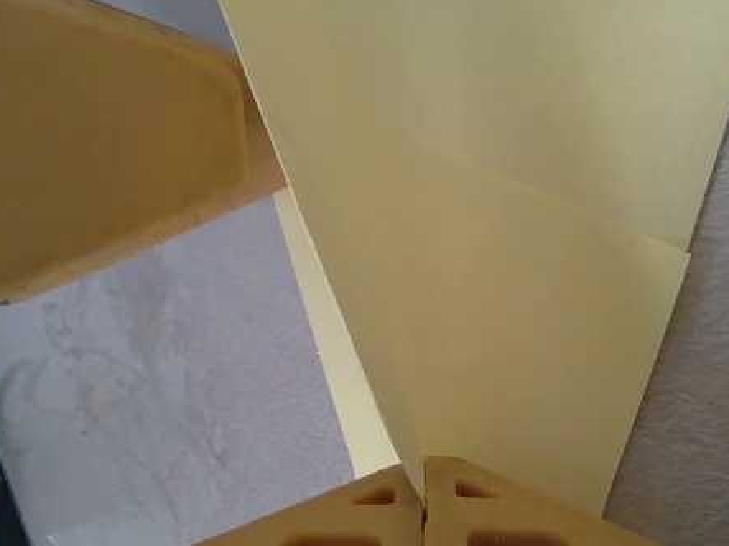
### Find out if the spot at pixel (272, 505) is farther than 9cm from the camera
yes

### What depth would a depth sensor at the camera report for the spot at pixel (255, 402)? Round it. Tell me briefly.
Close to 16cm.

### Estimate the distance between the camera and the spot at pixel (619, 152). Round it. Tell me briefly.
Roughly 8cm from the viewpoint.

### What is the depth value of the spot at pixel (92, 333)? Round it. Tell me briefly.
26cm or so.

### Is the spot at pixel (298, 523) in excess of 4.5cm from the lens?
yes

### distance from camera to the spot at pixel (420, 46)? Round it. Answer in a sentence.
It's about 10cm away.

